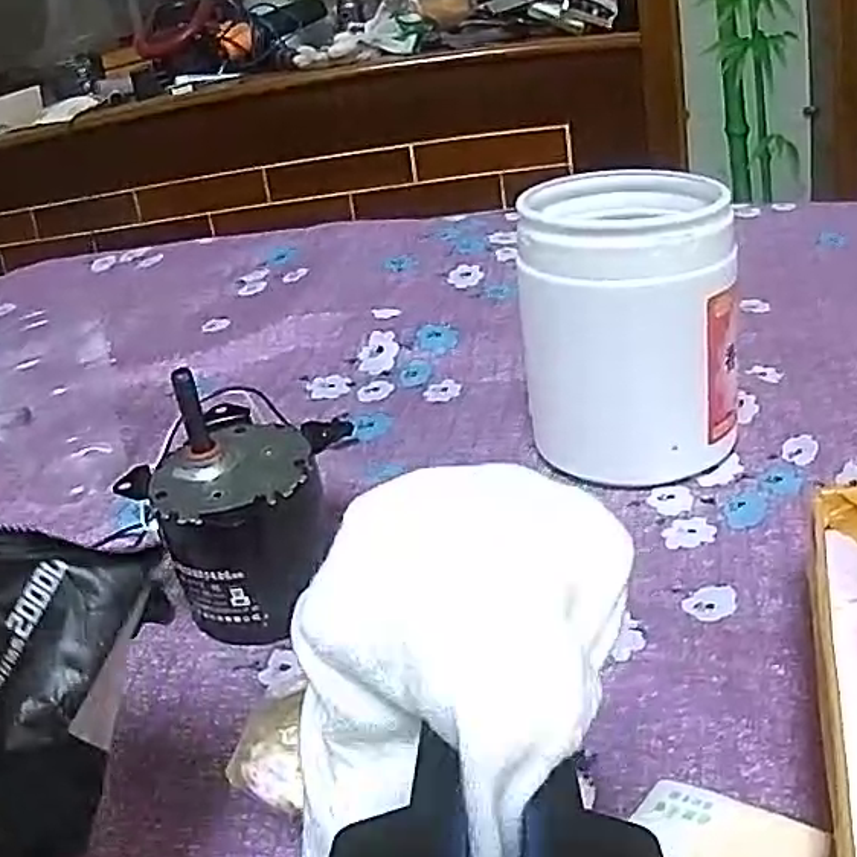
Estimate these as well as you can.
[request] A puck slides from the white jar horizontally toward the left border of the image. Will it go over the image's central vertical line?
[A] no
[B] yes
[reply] [B]
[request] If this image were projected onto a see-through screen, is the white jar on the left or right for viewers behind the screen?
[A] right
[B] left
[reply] [B]
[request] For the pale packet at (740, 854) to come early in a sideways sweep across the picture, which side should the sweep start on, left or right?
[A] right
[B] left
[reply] [A]
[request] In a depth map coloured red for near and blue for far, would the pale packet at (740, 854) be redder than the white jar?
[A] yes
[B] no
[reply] [A]
